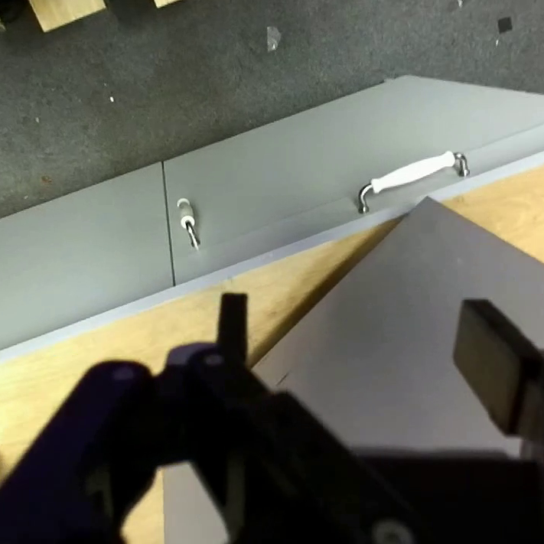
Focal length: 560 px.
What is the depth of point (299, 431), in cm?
9.1
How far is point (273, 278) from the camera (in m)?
0.595
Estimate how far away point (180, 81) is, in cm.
151.7
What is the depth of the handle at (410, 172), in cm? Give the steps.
Physical size ≈ 10.8 cm
Endpoints: (371, 187), (455, 156)
Apparent size = √((455 - 371)² + (187 - 156)²) = 90 px
Distance from the camera = focal length × physical size / apparent size = 560 × 10.8 / 90 = 67.2 cm
